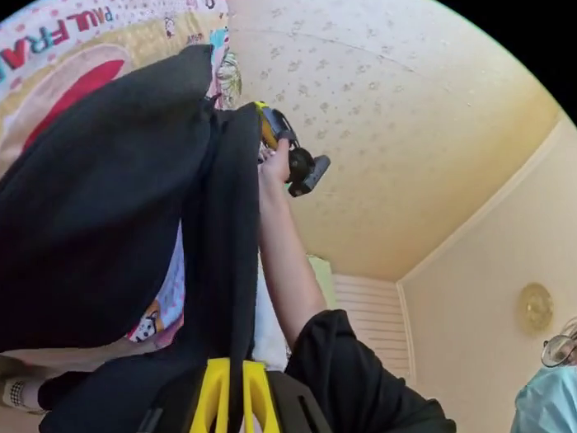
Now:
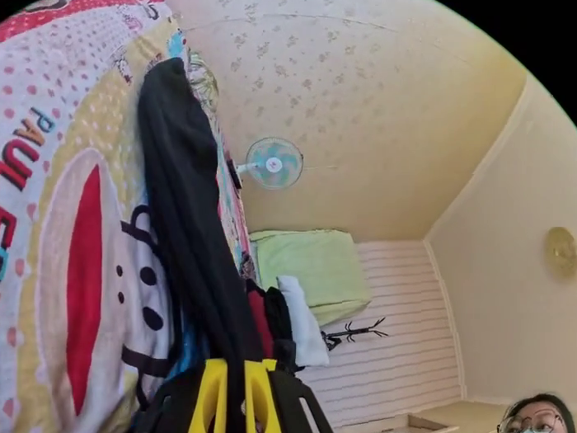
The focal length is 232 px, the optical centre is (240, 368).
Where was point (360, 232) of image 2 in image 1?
[339, 264]
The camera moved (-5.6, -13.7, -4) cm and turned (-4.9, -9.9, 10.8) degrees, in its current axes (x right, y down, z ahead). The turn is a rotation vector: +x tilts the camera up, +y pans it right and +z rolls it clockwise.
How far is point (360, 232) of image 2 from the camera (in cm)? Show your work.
Match in image 1: (339, 264)
Lens distortion: too large to triangulate
Estimated depth ≈ 218.7 cm
